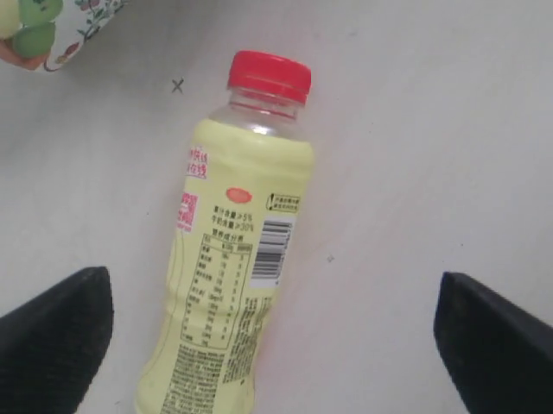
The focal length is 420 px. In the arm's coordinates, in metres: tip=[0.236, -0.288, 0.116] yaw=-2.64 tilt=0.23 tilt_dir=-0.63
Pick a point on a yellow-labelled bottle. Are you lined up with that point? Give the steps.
Yellow-labelled bottle: at (251, 166)
Going straight down, the gripper lands at: (296, 227)
Offset right in the image ≈ -0.019 m
Offset up in the image ≈ 0.031 m
Image right, in the arm's axes = (cos(yaw), sin(yaw)) = (cos(-2.64), sin(-2.64)) = (-0.877, -0.481)
Image up, in the arm's axes = (-sin(yaw), cos(yaw)) = (0.481, -0.877)
Move = offset right * image right + offset up * image up = -0.019 * (-0.877, -0.481) + 0.031 * (0.481, -0.877) = (0.032, -0.018) m
Target = tip + move = (0.236, -0.288) + (0.032, -0.018) = (0.268, -0.306) m
Distance to move = sqrt(0.032^2 + (-0.018)^2) = 0.037 m
Lined up (within 0.02 m)? 0.037 >= 0.02, so no
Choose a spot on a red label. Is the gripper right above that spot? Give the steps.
Red label: at (238, 196)
Going straight down, the gripper lands at: (296, 227)
Offset right in the image ≈ -0.025 m
Offset up in the image ≈ 0.017 m
Image right, in the arm's axes = (cos(yaw), sin(yaw)) = (cos(-2.64), sin(-2.64)) = (-0.877, -0.481)
Image up, in the arm's axes = (-sin(yaw), cos(yaw)) = (0.481, -0.877)
Move = offset right * image right + offset up * image up = -0.025 * (-0.877, -0.481) + 0.017 * (0.481, -0.877) = (0.030, -0.003) m
Target = tip + move = (0.236, -0.288) + (0.030, -0.003) = (0.266, -0.291) m
Distance to move = sqrt(0.030^2 + (-0.003)^2) = 0.030 m
Lined up (within 0.02 m)? 0.030 >= 0.02, so no
